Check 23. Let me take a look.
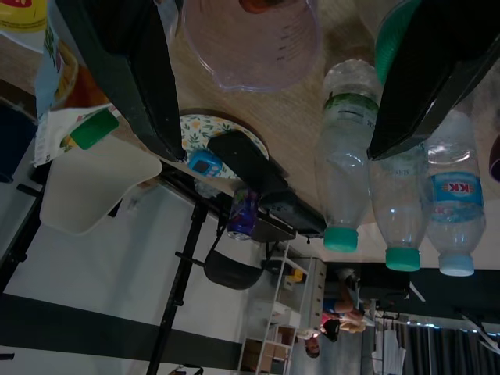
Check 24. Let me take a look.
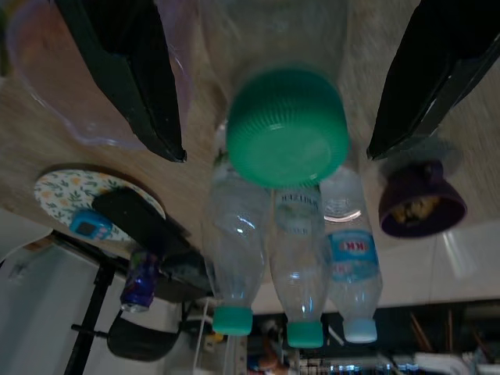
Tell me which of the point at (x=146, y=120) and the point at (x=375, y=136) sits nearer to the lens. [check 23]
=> the point at (x=146, y=120)
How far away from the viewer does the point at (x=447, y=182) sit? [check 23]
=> 32.8 cm
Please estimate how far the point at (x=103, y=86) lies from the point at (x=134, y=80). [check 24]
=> 0.8 cm
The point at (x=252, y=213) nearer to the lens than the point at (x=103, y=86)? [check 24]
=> no
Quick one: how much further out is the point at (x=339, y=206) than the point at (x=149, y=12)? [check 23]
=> 21.1 cm
